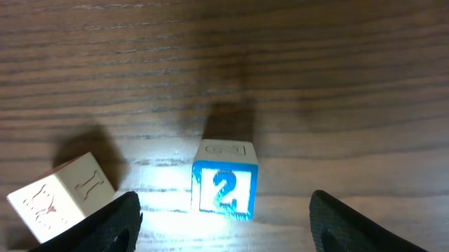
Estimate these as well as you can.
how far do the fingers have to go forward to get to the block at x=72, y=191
1.4 centimetres
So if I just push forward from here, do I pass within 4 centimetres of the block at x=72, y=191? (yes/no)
No
